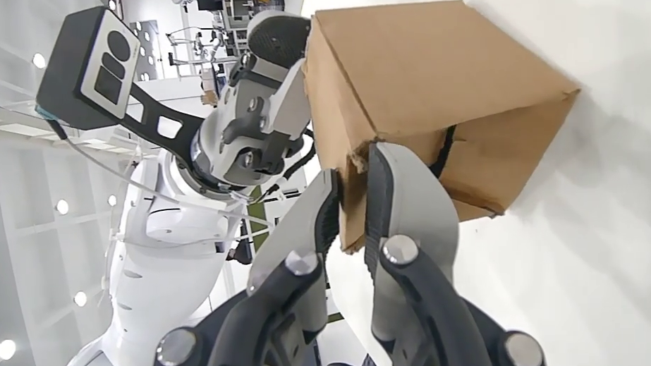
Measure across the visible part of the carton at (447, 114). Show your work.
True size ≈ 10.6 cm
Edges: (420, 2), (472, 218)
Apparent size = √((472 - 420)² + (218 - 2)²) = 222 px
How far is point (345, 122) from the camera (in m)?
0.121
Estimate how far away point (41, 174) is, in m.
4.423
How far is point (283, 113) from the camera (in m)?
0.178
